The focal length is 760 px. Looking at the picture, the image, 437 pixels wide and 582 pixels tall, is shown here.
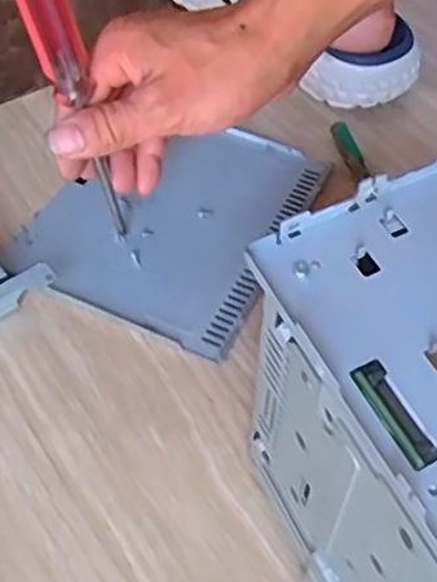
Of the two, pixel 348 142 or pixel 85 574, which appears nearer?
pixel 85 574

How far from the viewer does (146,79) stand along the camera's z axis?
372 mm

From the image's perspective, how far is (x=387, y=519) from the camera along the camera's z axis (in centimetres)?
24.1

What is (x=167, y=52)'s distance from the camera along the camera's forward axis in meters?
0.360

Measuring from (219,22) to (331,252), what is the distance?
0.533 feet

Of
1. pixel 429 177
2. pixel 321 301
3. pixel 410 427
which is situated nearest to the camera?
pixel 410 427

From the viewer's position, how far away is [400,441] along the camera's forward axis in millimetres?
225

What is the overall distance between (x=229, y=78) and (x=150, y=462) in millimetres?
193

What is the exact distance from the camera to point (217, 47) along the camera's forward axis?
0.359m

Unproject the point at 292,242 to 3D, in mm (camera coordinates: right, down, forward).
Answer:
(26, -17, 267)

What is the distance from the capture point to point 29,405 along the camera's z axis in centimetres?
40.0

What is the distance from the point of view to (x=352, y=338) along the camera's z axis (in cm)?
24.5

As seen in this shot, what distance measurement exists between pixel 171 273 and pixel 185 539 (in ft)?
0.514

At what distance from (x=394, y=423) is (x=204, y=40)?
0.711 ft

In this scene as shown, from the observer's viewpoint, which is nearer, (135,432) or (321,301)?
(321,301)

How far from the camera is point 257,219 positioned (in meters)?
0.494

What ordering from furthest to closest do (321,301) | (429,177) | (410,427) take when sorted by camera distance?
(429,177) → (321,301) → (410,427)

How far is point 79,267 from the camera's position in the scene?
1.530ft

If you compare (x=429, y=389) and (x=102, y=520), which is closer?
(x=429, y=389)

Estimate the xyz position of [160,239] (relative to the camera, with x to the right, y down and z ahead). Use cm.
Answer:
(-3.6, -3.3, 48.1)

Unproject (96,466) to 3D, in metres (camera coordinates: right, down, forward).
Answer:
(-0.059, 0.083, 0.384)

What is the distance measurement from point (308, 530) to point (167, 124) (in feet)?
0.641

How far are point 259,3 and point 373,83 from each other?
0.198 m
